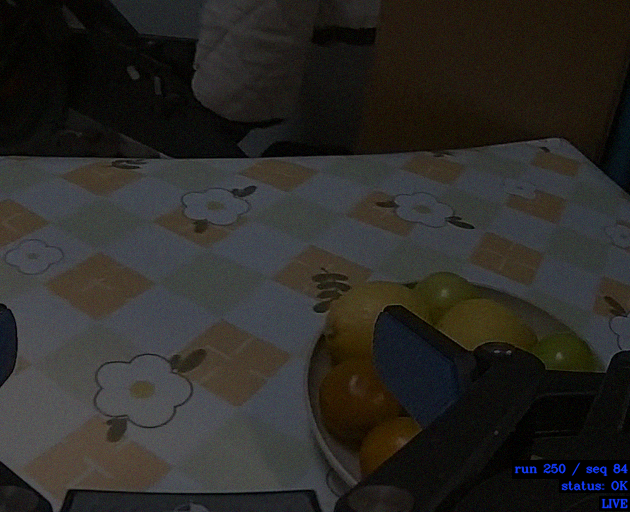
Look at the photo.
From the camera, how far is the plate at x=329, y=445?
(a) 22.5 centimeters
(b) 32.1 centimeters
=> (b) 32.1 centimeters
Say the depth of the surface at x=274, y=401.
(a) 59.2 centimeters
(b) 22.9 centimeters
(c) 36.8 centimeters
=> (c) 36.8 centimeters
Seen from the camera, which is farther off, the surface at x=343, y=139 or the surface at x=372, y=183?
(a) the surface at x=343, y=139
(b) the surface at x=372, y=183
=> (a) the surface at x=343, y=139
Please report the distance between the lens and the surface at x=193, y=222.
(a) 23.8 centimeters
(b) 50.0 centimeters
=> (b) 50.0 centimeters
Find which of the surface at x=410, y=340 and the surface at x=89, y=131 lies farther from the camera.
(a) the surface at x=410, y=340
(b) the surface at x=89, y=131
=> (b) the surface at x=89, y=131
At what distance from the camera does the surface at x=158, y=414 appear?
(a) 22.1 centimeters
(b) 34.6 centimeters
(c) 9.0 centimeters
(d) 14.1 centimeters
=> (b) 34.6 centimeters
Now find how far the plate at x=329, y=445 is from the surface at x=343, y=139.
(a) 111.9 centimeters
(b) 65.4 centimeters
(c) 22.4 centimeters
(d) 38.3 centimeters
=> (a) 111.9 centimeters
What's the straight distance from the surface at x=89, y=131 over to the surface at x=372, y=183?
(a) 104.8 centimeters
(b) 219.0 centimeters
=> (a) 104.8 centimeters
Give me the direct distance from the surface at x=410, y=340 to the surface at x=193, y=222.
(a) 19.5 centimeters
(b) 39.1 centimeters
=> (b) 39.1 centimeters
